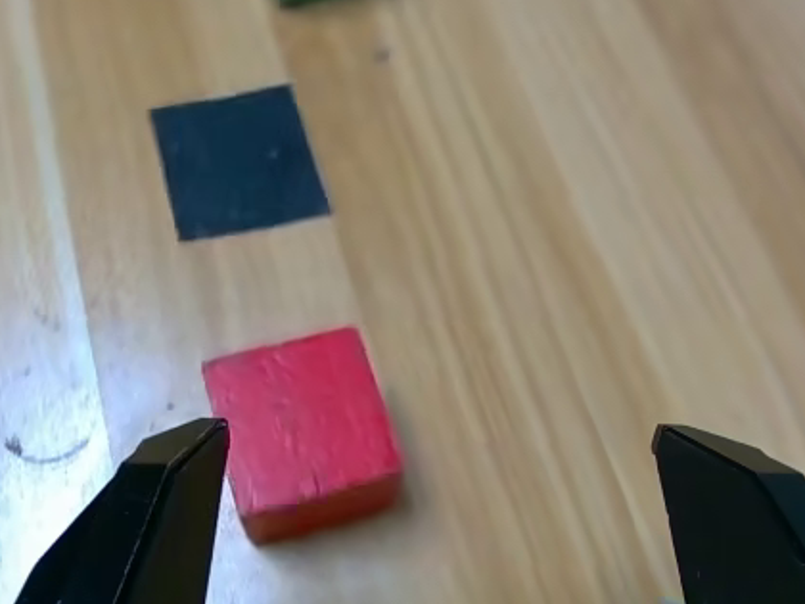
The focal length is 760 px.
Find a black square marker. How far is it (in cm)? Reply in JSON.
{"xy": [238, 154], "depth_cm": 25.2}
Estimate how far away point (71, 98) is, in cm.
25.8
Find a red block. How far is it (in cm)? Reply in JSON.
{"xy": [347, 468], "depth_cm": 17.6}
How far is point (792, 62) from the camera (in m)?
0.265
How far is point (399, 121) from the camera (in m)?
0.257
